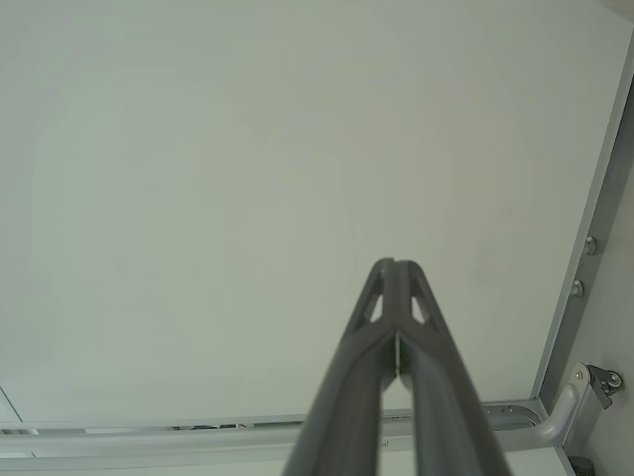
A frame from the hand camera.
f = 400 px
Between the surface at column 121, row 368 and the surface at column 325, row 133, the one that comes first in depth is the surface at column 325, row 133.
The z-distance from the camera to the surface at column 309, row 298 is 0.755 metres.
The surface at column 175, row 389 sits 0.873 metres from the camera.
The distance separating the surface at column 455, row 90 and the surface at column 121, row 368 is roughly 0.804 metres.
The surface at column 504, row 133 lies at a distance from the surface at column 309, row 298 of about 0.444 metres.
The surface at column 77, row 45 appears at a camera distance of 0.575 metres.
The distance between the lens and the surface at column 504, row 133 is 0.588 metres.
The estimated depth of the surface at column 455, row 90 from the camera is 0.566 metres.
